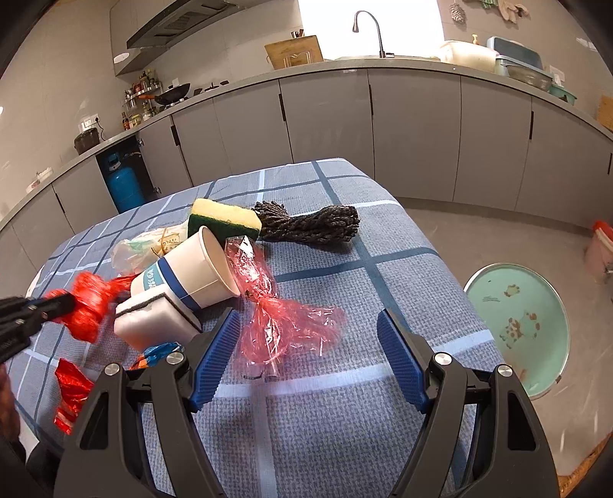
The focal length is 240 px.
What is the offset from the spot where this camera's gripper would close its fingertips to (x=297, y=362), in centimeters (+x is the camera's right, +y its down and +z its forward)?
(-0.8, 3.8, 1.8)

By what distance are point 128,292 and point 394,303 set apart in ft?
0.822

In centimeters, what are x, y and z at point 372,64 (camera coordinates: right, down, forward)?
(28.2, -80.4, 75.0)

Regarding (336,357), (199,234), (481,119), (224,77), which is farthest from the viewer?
(224,77)

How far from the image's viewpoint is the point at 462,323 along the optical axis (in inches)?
5.57

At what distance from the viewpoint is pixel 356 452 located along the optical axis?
0.093 meters

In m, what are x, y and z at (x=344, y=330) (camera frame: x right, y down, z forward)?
(0.027, 0.057, 0.163)

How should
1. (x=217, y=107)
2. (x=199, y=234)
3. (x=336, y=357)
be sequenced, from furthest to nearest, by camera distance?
(x=217, y=107) > (x=199, y=234) > (x=336, y=357)

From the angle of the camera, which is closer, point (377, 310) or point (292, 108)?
point (377, 310)

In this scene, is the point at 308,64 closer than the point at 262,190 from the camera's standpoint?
No

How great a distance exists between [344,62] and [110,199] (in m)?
1.690

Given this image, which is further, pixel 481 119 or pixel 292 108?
pixel 292 108

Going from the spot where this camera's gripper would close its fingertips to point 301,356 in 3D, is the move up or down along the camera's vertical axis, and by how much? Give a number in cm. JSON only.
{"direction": "down", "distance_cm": 3.5}

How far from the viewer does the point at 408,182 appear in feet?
3.521

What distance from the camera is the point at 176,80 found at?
1511mm

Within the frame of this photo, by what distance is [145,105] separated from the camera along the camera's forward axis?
63.14 inches

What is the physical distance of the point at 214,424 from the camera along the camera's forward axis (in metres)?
0.113

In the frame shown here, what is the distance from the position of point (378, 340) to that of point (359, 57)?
1662 millimetres

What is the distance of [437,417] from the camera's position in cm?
4.6

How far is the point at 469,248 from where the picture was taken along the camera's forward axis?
0.881 m

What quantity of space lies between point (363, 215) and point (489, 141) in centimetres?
103.7

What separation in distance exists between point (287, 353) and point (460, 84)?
1164mm

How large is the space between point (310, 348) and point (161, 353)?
0.106m

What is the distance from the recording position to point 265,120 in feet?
3.552

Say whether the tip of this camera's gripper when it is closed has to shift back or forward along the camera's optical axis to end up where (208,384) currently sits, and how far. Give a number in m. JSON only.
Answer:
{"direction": "back", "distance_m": 0.057}

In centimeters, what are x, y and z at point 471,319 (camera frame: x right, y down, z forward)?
(12.5, 5.2, 14.3)

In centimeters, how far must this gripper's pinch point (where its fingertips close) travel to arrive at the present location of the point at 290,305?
2.9
